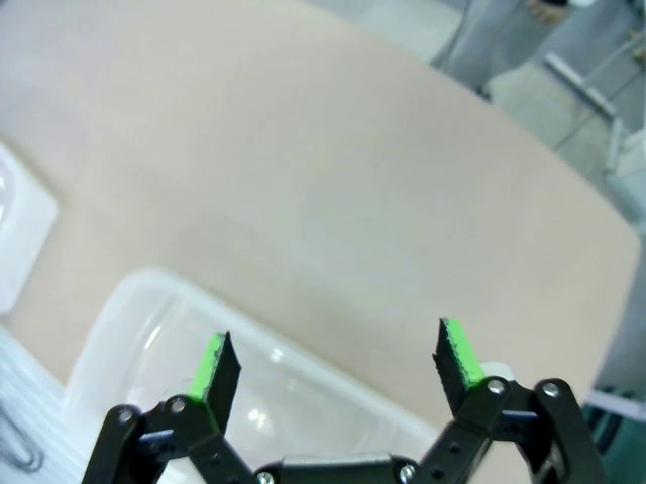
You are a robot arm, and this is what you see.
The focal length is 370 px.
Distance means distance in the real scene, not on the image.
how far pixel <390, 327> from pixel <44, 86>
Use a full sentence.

The real-world distance between pixel <390, 327> and pixel <44, 86> is approximately 62.9 centimetres.

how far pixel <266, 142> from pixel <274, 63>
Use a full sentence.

The real-world distance between pixel <266, 142> and pixel <274, 63> is approximately 11.8 centimetres.

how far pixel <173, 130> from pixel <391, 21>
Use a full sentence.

The real-world distance between pixel <173, 130> and pixel <391, 21> is approximately 125.7 centimetres.

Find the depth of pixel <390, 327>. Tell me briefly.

Pixel <390, 327> appears at a camera distance of 41.3 centimetres.

